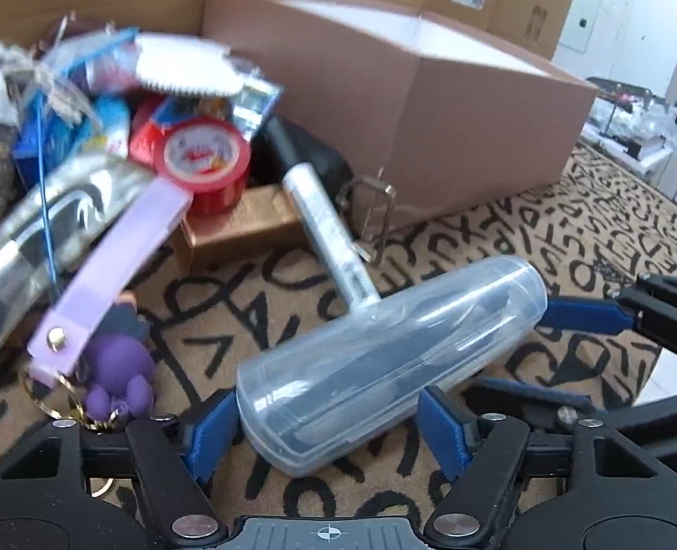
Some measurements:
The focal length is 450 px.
Is point <431, 487> or the letter-printed carpet at <516, 219> the nearer one?
Answer:
point <431, 487>
Using depth, how far is the letter-printed carpet at <516, 219> from the matte brown cardboard box at <427, 106> in inches? Round it. Say it as you would aloud.
Answer:
six inches
Which is nearer in depth, point <159, 181> or point <346, 343>?
Answer:
point <346, 343>
What depth does the camera see point <368, 475> at in inches? Round it. Say it as you would aloud.
Answer:
six inches
Would you say point <442, 294> lies more than 10 inches from where the camera is? Reply YES or NO.
Answer:
NO
Please report the distance between the lens and the matte brown cardboard box at <427, 106>. In inches, please. Round it. Say it as you would aloud.
Answer:
nine inches
Which one's further back, point <512, 154> or point <670, 171>?
Answer:
point <670, 171>
